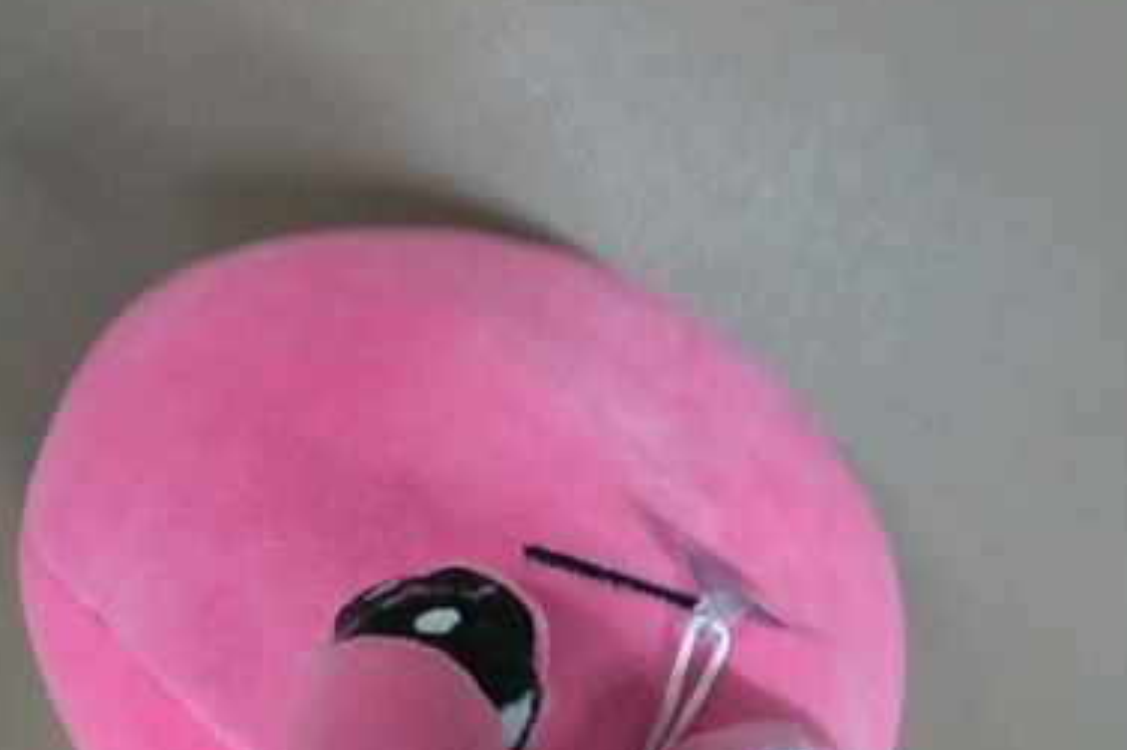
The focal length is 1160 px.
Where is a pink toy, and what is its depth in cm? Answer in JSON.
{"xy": [405, 518], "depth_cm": 23.4}
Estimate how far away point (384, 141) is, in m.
0.291
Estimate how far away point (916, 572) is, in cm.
31.9
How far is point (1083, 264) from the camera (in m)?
0.304
